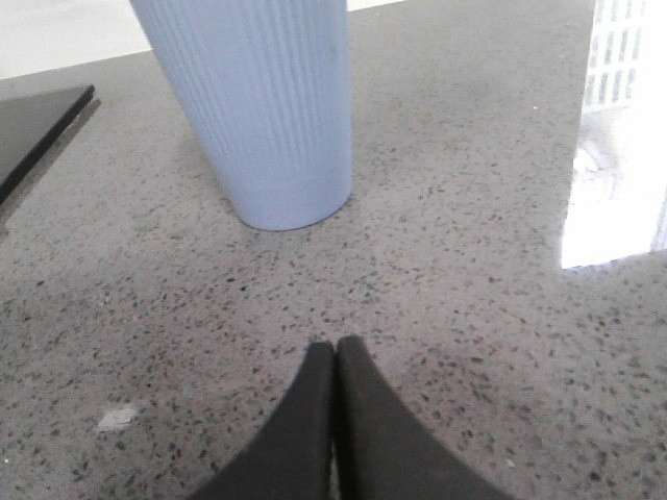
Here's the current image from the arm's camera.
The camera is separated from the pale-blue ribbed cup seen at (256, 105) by 17.8 centimeters.
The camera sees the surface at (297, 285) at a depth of 19.4 centimeters.
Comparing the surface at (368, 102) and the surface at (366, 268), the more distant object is the surface at (368, 102).
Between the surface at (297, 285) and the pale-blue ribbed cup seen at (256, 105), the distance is 6.8 centimeters.
